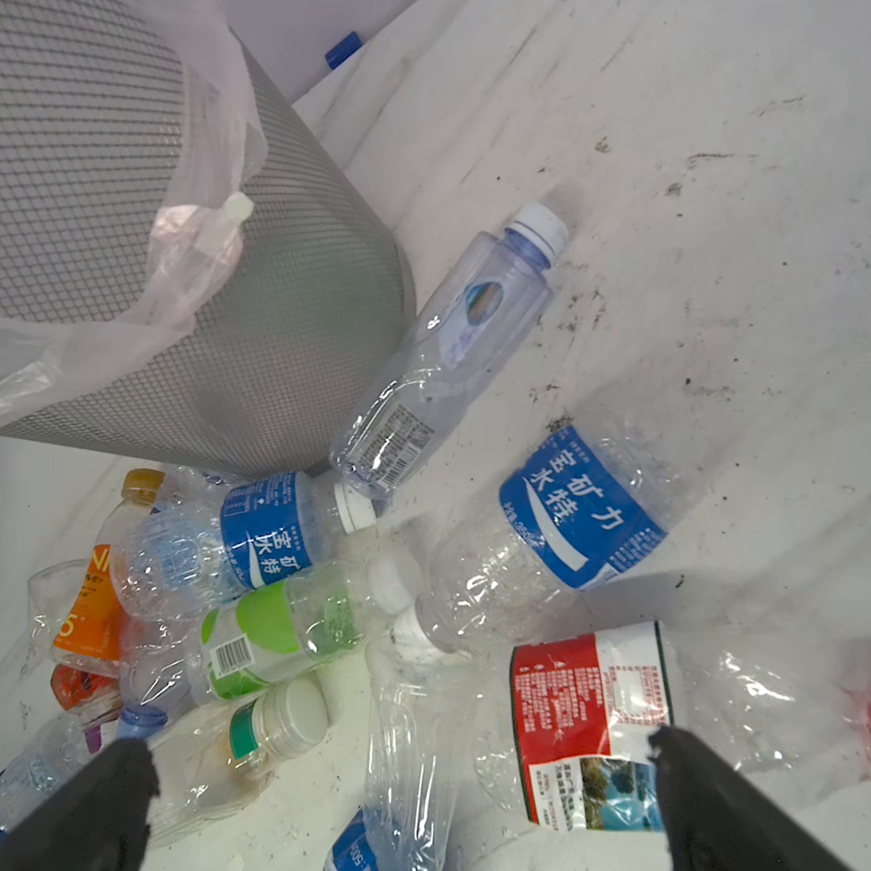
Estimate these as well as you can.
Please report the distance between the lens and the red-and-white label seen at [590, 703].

Around 22.5 cm

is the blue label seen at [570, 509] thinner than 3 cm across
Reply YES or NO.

NO

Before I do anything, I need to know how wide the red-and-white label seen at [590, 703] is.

Around 6.0 cm

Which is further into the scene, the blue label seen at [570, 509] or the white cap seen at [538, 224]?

The white cap

